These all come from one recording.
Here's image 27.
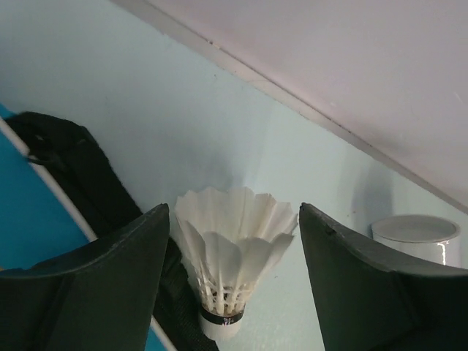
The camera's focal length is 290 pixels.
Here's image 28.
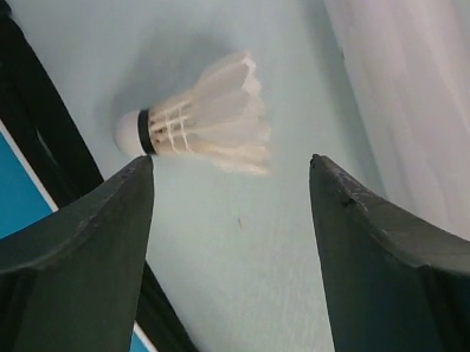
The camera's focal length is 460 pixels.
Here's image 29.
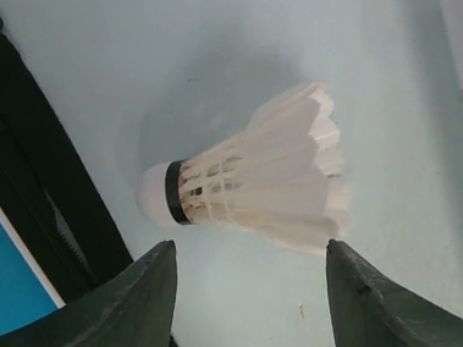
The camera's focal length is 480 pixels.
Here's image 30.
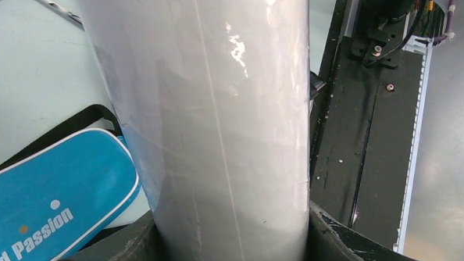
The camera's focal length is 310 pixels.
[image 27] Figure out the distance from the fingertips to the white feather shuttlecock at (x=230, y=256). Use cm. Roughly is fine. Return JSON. {"value_cm": 3}
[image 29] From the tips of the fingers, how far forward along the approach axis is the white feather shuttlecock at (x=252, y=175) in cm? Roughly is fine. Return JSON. {"value_cm": 3}
